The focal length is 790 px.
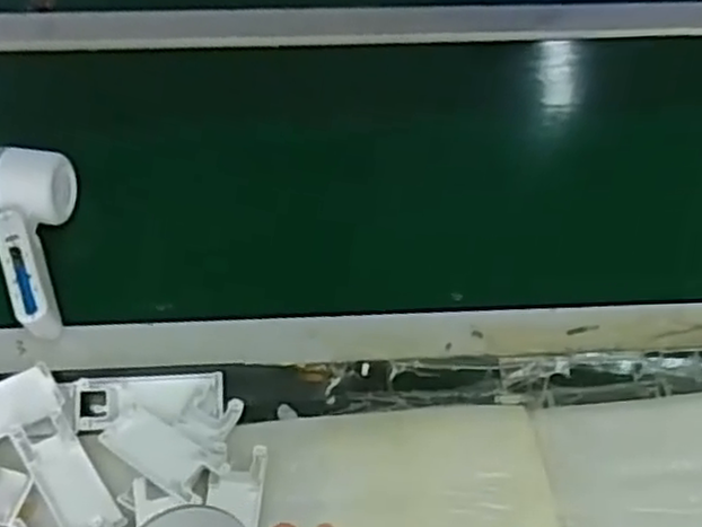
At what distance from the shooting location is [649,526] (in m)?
0.53

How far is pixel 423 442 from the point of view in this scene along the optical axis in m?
0.57

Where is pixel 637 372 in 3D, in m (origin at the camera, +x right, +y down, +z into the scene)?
(0.227, 0.089, 0.603)

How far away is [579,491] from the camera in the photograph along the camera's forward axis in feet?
1.77

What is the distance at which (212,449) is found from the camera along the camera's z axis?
0.56 meters

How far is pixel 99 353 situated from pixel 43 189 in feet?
0.49

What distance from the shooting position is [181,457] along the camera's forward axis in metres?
0.55

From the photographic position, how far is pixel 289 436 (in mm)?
583

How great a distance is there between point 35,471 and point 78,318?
136 millimetres

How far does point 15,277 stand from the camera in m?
0.62

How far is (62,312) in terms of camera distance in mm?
647

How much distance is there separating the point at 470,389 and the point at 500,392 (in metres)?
0.02

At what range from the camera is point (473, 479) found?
56.0 centimetres

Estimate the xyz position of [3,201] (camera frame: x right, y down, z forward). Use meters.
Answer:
(-0.274, -0.043, 0.660)

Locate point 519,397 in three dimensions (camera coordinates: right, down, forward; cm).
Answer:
(13.2, 10.6, 59.4)
